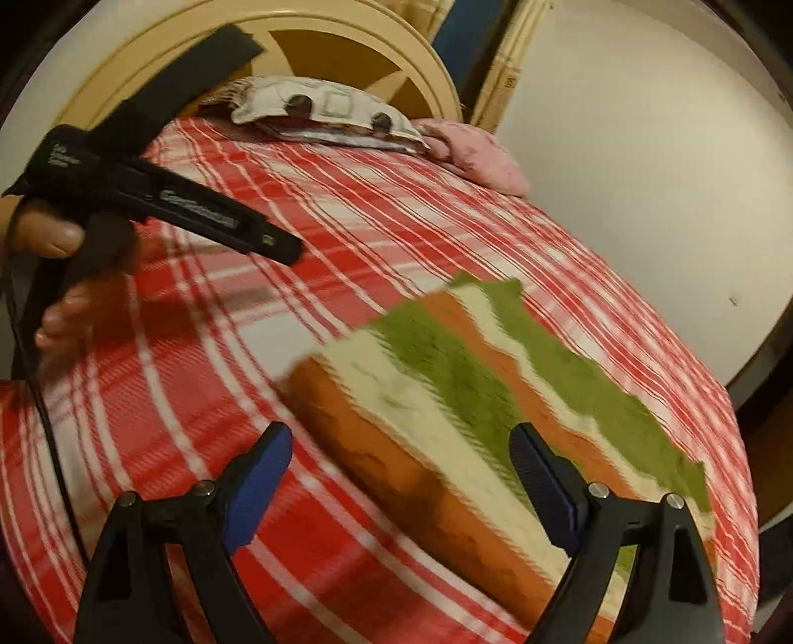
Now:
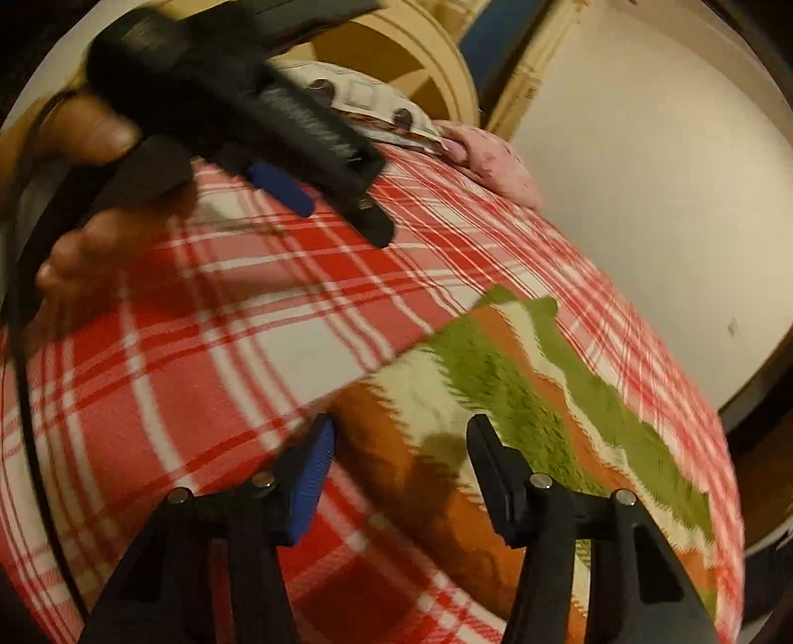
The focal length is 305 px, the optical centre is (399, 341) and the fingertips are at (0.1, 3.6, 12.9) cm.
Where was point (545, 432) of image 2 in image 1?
[487, 396]
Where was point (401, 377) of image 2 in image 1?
[343, 349]
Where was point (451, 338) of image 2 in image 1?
[394, 318]
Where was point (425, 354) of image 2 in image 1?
[366, 331]
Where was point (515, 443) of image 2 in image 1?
[455, 405]
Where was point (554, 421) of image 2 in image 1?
[499, 387]
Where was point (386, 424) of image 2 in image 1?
[329, 386]
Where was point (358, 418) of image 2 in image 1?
[308, 382]
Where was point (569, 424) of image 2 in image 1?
[522, 391]
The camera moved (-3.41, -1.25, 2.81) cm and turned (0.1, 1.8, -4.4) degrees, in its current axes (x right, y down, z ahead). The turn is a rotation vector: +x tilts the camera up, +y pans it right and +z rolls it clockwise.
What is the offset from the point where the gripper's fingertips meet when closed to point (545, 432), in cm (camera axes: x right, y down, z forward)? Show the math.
Match in image 1: (487, 396)
Lens distortion: too large to triangulate
Estimated depth ≈ 14.5 cm
Right of the camera ≈ 7.8 cm
Down from the camera ≈ 4.9 cm
Offset = (right, down, depth) - fingertips = (7.8, 4.9, 14.5) - (0.1, 3.6, 12.9) = (7.7, 1.3, 1.6) cm
Between the fingers? no
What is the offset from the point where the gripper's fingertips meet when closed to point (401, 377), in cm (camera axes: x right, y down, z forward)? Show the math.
Match in image 1: (343, 349)
Lens distortion: small
With the camera's turn undone = (343, 349) rotated by (-0.1, -1.8, 4.4) degrees = (333, 345)
Parallax in x = 333 - 401 = -68 px
Pixels from centre = 333 - 399 = -66 px
Depth = (focal length * move right - pixels from centre * move ahead) / parallax = (305 * (-3.41) - (-66) * 2.81) / (-68) = (-1040.05 - (-185.46)) / (-68) = -854.59 / (-68) = 12.6 cm
Right of the camera = (x - centre x) * depth / focal length = (401 - 399) * 12.6 / 305 = 0.1 cm
Down from the camera = (y - centre y) * depth / focal length = (377 - 341) * 12.6 / 305 = 1.5 cm
Offset = (right, down, depth) - fingertips = (0.1, 1.5, 12.6) - (0.1, 3.6, 12.9) = (0.0, -2.1, -0.3) cm
Between the fingers? no
